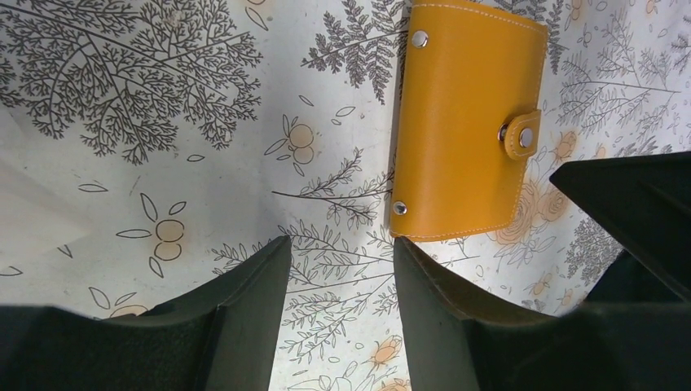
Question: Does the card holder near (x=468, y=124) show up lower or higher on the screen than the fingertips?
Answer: In the image, the card holder near (x=468, y=124) appears higher than the fingertips.

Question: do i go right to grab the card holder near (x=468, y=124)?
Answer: Yes

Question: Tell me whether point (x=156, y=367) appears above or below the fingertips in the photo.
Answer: Point (x=156, y=367) appears below the fingertips in the photo.

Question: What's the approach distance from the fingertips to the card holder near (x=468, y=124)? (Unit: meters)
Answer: Still 0.046 m.

